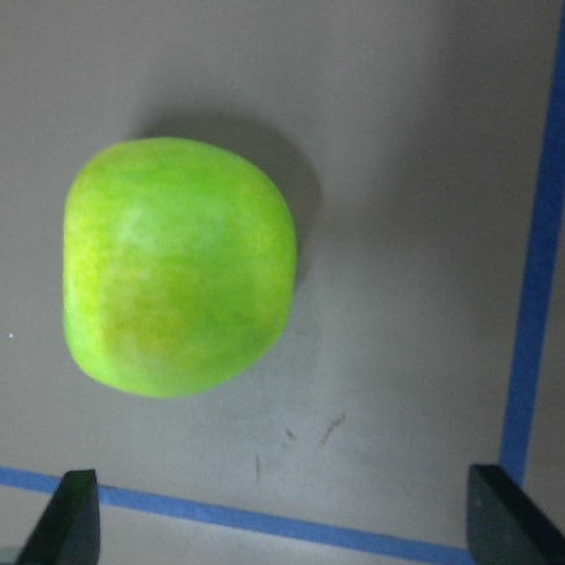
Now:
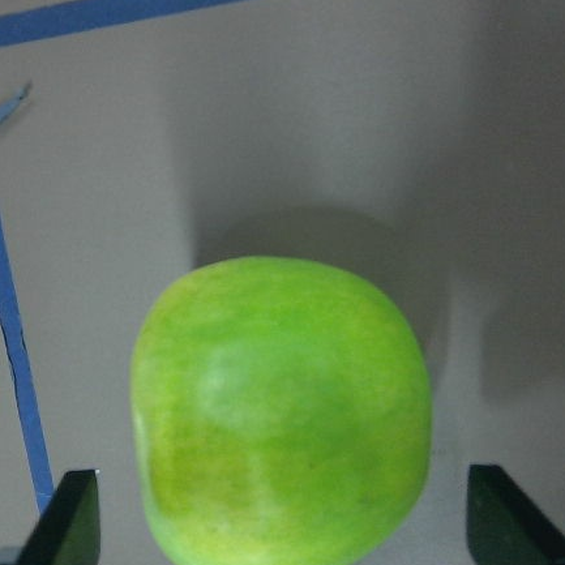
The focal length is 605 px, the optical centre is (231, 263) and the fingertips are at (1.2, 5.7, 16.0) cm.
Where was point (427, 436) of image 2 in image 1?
[290, 284]
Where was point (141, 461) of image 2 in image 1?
[68, 273]
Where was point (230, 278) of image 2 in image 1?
[155, 145]
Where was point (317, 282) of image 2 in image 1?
[221, 156]
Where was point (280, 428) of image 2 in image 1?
[181, 249]
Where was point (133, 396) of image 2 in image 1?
[67, 223]
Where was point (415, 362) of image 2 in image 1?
[288, 226]
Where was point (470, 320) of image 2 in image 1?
[337, 216]
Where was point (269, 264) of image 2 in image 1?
[186, 141]
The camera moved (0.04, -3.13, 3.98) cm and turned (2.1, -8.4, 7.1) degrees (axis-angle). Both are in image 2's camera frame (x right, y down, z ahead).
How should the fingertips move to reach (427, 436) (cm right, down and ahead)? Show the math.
Same point in image 1: (290, 284)
Lens distortion: small
Corrected for the turn = (290, 284) rotated by (-2.1, 8.4, -7.1) degrees = (385, 294)
Disparity in y = 294 - 436 = -142 px
Pixels from centre = 294 - 263 = 31 px
Depth = (focal length * move down - pixels from centre * move ahead) / disparity = (605 * (-3.13) - 31 * 3.98) / (-142) = (-1893.65 - 123.38) / (-142) = -2017.03 / (-142) = 14.2 cm
Right of the camera = (x - centre x) * depth / focal length = (427 - 231) * 14.2 / 605 = 4.6 cm
Down from the camera = (y - centre y) * depth / focal length = (436 - 263) * 14.2 / 605 = 4.1 cm
From the fingertips = (right, down, depth) - fingertips = (4.6, 4.1, 14.2) - (1.2, 5.7, 16.0) = (3.4, -1.6, -1.8) cm
Between the fingers? no
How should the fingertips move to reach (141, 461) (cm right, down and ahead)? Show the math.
Same point in image 1: (68, 273)
Lens distortion: small
Corrected for the turn = (68, 273) rotated by (-2.1, 8.4, -7.1) degrees = (163, 309)
Disparity in y = 309 - 461 = -152 px
Pixels from centre = 309 - 263 = 46 px
Depth = (focal length * move down - pixels from centre * move ahead) / disparity = (605 * (-3.13) - 46 * 3.98) / (-152) = (-1893.65 - 183.08) / (-152) = -2076.73 / (-152) = 13.7 cm
Right of the camera = (x - centre x) * depth / focal length = (141 - 231) * 13.7 / 605 = -2.0 cm
Down from the camera = (y - centre y) * depth / focal length = (461 - 263) * 13.7 / 605 = 4.5 cm
From the fingertips = (right, down, depth) - fingertips = (-2.0, 4.5, 13.7) - (1.2, 5.7, 16.0) = (-3.2, -1.2, -2.3) cm
Between the fingers? maybe
